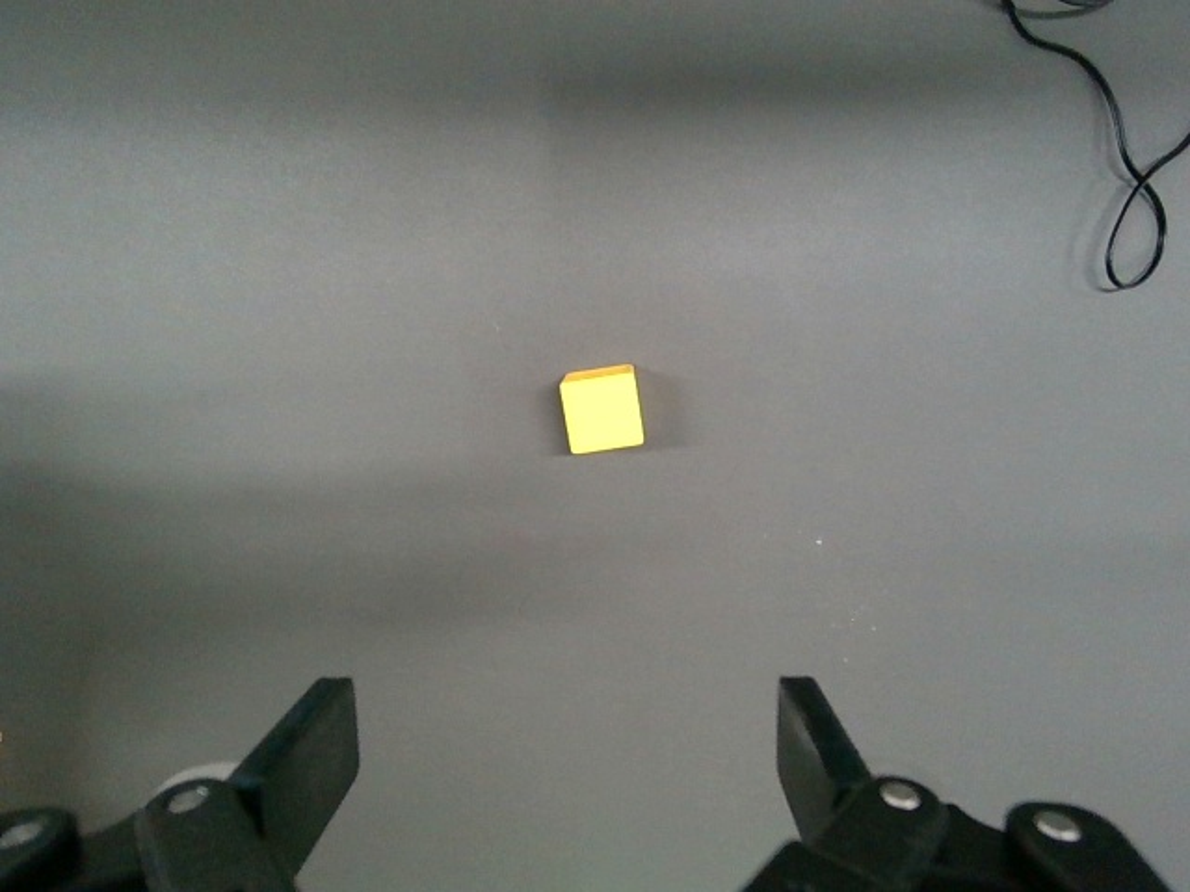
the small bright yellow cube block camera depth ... 48.3 cm
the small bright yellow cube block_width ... 5.1 cm
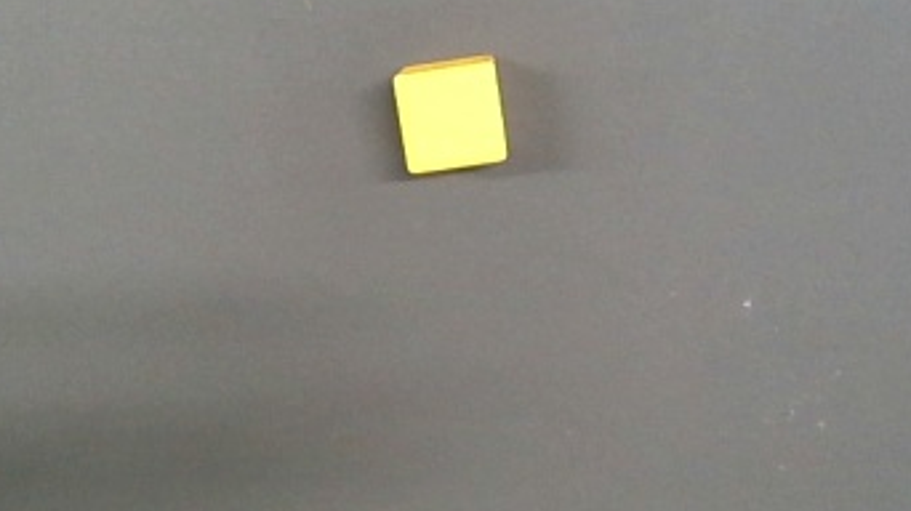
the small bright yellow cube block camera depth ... 50.8 cm
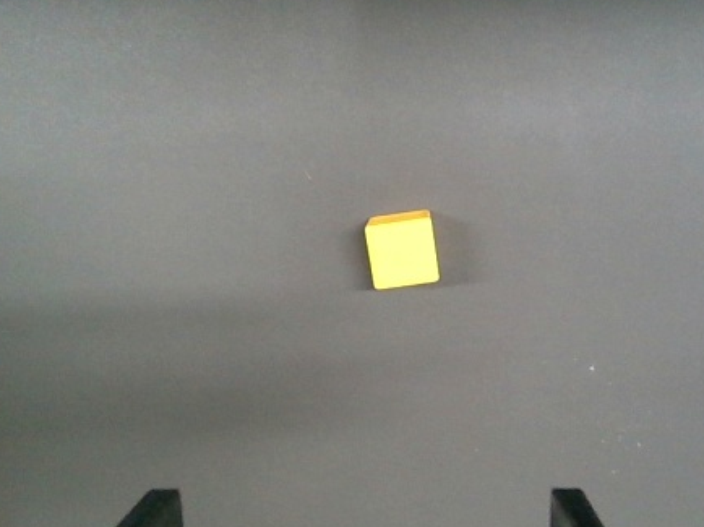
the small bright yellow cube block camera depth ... 47.4 cm
